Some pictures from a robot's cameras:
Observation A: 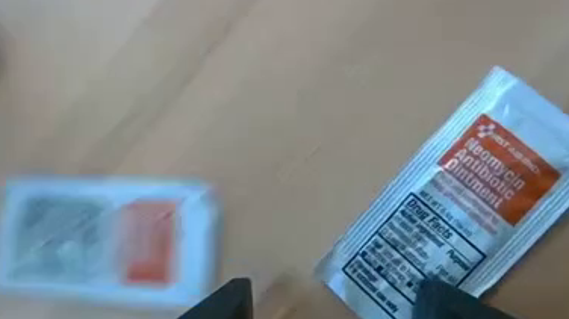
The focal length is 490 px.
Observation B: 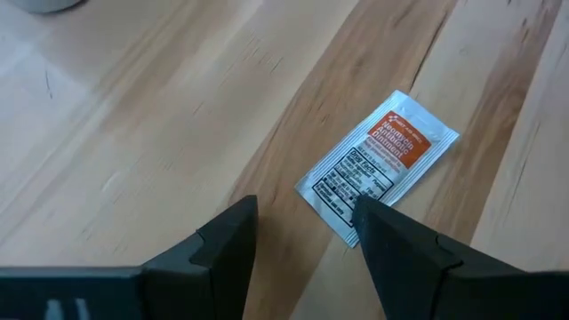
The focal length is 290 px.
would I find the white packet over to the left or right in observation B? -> right
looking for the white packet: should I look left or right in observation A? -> right
